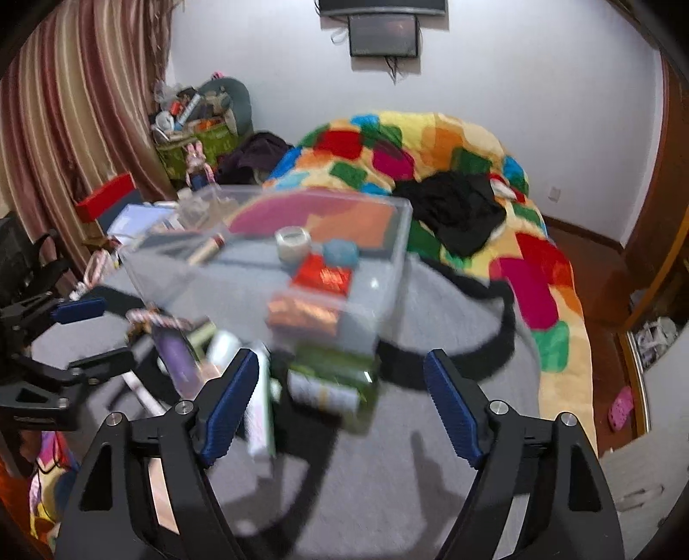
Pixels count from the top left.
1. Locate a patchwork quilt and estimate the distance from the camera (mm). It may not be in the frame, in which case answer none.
(430, 142), 715 millimetres
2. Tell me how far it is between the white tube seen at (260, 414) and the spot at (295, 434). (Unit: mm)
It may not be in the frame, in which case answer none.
29
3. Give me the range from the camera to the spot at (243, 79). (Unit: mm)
1379
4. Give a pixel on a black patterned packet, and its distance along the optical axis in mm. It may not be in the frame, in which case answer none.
none
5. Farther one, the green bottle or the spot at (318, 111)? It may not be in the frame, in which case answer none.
spot at (318, 111)
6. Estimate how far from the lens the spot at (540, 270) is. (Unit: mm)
438
